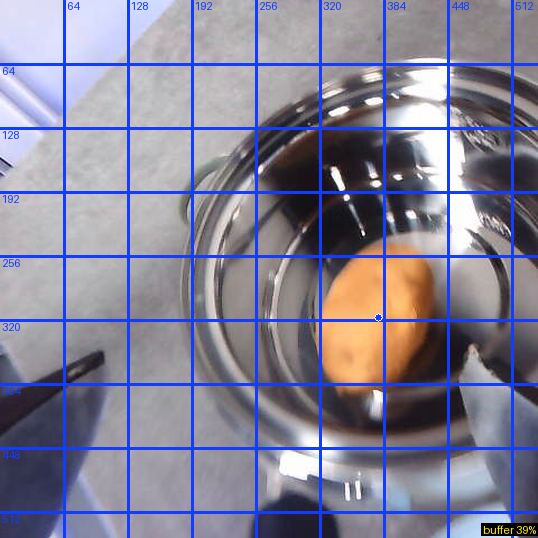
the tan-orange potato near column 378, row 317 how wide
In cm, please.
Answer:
6.6
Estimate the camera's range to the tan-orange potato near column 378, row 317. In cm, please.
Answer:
27.9
